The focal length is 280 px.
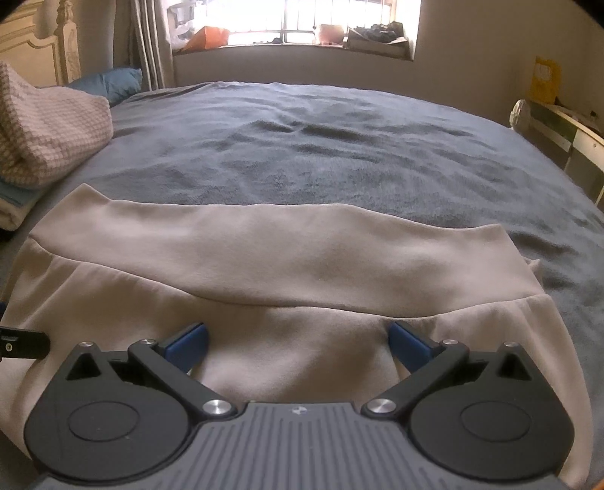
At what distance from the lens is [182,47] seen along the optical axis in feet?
4.456

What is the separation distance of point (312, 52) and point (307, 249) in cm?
156.8

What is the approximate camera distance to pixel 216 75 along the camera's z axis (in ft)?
4.540

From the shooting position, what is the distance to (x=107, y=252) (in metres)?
0.171

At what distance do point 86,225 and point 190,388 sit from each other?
0.219 m

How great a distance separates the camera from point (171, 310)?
0.422 feet

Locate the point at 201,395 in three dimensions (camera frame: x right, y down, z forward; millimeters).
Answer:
(-26, 36, 63)

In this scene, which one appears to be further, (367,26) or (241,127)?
(367,26)

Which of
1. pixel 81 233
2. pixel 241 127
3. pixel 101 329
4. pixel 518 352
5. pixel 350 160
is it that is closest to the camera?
pixel 518 352

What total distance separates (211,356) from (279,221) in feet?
0.331

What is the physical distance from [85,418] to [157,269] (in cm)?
12.6

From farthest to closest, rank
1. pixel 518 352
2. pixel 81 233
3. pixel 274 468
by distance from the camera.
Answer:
1. pixel 81 233
2. pixel 518 352
3. pixel 274 468

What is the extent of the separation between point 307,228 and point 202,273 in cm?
7.2

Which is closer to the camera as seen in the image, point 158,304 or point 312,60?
point 158,304

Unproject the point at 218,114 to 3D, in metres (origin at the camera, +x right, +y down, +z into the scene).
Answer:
(-0.165, -0.290, 0.500)

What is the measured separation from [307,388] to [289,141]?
1.160 feet

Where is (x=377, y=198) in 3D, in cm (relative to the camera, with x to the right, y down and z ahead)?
(7.9, -6.0, 27.6)

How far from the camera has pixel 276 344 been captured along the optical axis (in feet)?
0.441

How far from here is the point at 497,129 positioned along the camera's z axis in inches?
25.24

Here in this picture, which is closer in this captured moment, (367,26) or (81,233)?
(81,233)

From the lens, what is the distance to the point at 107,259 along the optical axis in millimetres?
165

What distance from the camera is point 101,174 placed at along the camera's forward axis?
0.323 metres

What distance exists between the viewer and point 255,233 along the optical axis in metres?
0.181
